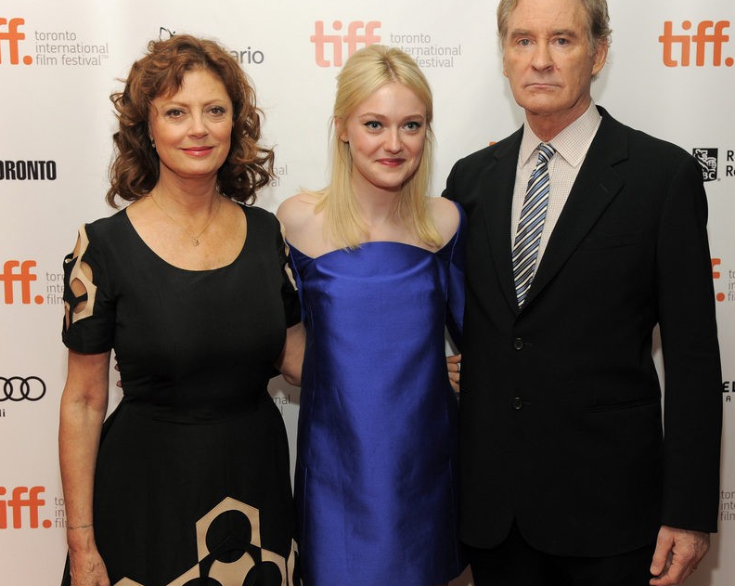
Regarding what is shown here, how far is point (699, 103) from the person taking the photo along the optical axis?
2.69 metres

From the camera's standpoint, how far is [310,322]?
2055mm

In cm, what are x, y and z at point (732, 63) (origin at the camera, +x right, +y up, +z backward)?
(112, 70, -268)

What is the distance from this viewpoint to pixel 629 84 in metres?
2.69

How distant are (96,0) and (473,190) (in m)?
1.34

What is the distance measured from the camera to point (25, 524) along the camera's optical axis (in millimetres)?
2771

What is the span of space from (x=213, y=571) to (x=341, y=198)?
34.8 inches

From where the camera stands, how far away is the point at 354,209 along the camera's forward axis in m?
2.05

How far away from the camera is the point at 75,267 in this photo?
183 centimetres

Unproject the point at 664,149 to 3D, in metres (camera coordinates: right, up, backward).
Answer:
(0.63, 0.31, -1.86)

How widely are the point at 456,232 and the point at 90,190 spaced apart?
1.22 meters

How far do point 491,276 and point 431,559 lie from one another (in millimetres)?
665

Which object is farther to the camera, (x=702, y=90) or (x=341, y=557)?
(x=702, y=90)

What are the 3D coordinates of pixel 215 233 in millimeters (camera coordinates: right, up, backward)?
(-338, 132, -1947)

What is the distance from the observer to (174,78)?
1.86 meters

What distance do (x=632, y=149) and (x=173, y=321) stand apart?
1045mm

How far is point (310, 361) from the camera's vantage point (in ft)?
6.67

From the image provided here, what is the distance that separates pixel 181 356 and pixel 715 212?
177 centimetres

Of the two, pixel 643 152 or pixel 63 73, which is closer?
pixel 643 152

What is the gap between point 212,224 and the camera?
1963mm

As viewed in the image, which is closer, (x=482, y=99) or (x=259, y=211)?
(x=259, y=211)
